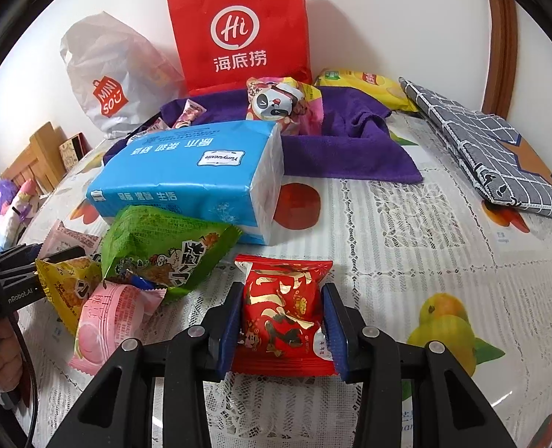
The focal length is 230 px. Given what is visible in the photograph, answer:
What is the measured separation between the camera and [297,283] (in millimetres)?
106

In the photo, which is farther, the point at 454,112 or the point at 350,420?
the point at 454,112

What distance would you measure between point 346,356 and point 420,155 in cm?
23.8

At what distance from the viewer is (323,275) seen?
4.60 inches

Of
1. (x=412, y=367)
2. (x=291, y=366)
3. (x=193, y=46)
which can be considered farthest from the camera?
(x=193, y=46)

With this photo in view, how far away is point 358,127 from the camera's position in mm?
200

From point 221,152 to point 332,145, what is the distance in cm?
9.5

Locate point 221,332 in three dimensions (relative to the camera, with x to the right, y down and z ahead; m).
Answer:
(-0.020, 0.040, 0.075)

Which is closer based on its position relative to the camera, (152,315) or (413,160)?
(152,315)

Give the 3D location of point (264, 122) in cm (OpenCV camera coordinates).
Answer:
(-0.9, -7.7, 16.0)

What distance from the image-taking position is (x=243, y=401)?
0.276 ft

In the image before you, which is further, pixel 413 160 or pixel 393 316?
pixel 413 160

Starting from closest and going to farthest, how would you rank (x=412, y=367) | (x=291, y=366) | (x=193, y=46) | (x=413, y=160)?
1. (x=412, y=367)
2. (x=291, y=366)
3. (x=413, y=160)
4. (x=193, y=46)

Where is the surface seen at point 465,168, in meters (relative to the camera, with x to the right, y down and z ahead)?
(0.215, -0.066, 0.186)

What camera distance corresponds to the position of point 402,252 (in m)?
0.14

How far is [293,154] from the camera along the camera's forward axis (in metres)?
0.19

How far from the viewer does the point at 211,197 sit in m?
0.12

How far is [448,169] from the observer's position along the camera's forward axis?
19.4cm

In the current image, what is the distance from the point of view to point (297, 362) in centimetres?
8.7

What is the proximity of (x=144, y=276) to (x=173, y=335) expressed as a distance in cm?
3.9

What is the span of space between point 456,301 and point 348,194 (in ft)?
0.39

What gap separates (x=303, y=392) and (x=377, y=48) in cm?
54.2

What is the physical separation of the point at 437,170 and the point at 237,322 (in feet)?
0.78
